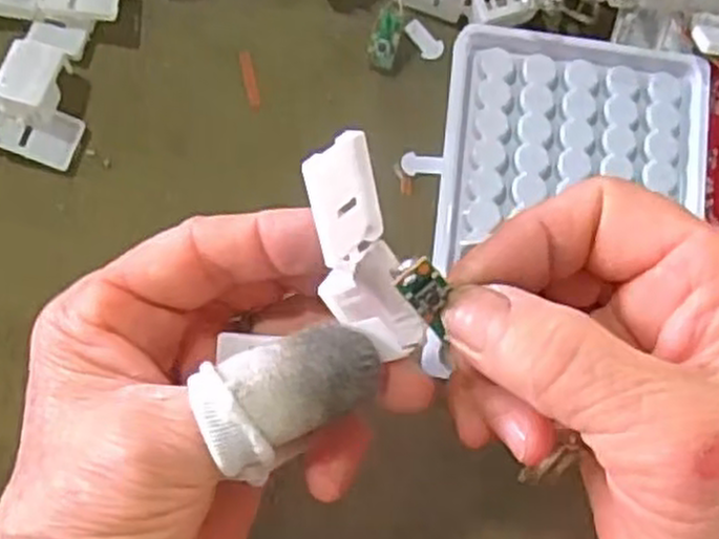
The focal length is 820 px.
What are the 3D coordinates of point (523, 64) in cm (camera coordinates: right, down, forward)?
(6.0, -7.5, 30.0)

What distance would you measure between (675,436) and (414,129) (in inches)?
7.26

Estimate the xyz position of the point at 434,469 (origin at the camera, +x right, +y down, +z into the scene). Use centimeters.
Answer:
(2.7, 7.2, 29.1)

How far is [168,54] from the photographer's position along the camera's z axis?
1.021 feet

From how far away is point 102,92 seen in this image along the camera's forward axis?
1.008 ft

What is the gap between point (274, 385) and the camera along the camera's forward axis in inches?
7.46

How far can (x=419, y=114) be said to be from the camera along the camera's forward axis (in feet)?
1.024

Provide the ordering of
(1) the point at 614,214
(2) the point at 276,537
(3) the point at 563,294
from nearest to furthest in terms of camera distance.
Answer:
(1) the point at 614,214, (3) the point at 563,294, (2) the point at 276,537

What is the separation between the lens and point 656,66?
0.302 metres

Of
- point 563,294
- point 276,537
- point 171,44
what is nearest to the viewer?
point 563,294

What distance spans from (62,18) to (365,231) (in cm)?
17.2

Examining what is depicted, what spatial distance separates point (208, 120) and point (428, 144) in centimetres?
8.2

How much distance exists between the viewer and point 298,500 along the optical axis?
288mm

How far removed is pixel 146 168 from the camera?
0.996ft

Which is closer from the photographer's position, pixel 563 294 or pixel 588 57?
pixel 563 294

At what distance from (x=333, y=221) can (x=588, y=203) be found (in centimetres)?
5.9

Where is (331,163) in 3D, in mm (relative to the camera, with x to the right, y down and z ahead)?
(-6, -23, 182)

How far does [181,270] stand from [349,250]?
45 mm

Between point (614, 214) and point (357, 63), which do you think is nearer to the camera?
point (614, 214)

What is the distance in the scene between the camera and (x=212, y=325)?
23.1 centimetres

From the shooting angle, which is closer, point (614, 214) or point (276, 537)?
point (614, 214)

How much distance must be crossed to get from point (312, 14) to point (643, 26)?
0.424 feet

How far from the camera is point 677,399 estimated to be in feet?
0.509
